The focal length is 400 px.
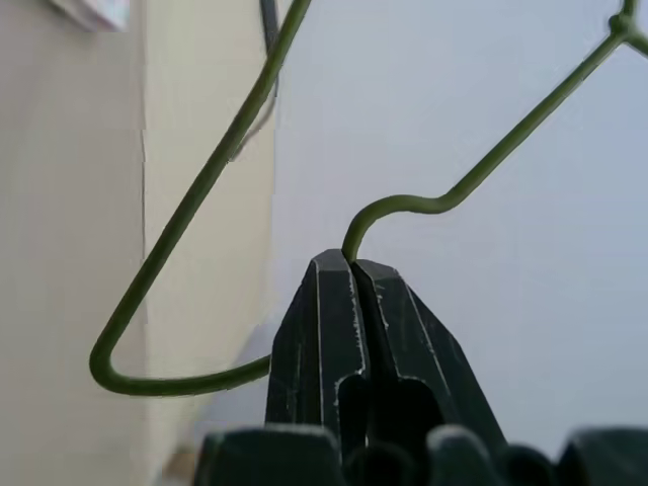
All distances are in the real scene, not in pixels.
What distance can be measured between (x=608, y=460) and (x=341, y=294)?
4.3cm

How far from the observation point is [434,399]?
5.7 cm

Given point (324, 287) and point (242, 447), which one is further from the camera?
point (324, 287)

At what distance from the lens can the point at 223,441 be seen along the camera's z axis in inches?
1.81

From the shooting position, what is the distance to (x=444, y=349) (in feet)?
0.21

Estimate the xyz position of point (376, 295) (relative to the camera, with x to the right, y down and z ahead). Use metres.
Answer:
(0.010, 0.010, 0.071)

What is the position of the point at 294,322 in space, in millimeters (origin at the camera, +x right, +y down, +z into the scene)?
(-4, 14, 71)

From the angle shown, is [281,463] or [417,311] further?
[417,311]

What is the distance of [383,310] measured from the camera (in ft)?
0.22

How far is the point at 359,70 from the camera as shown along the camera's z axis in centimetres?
59.5

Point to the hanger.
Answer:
(203, 186)

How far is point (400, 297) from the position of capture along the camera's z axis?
7.2 cm

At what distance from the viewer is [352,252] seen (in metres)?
0.10

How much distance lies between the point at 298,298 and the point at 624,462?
0.173 feet

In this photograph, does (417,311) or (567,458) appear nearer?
(567,458)

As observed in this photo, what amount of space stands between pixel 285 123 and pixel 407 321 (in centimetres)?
58.3

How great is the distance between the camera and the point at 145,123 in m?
0.27
